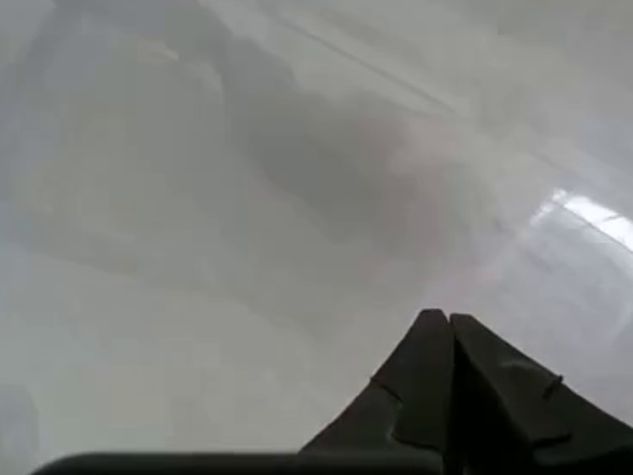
Which is farther away in this picture, the point at (196, 403) or the point at (184, 117)? Answer: the point at (184, 117)
Can you tell if the point at (507, 198) is closer to the camera than the point at (366, 435)? Return a boolean. Answer: false
Distance of the point at (567, 357) from the lens? Answer in cm. Answer: approximately 19.9 cm
How far off is the point at (503, 210) from the point at (196, 403)? Answer in cm. Answer: approximately 16.6 cm
Please report the distance between the lens and the point at (441, 177). Answer in cm. Answer: approximately 24.5 cm
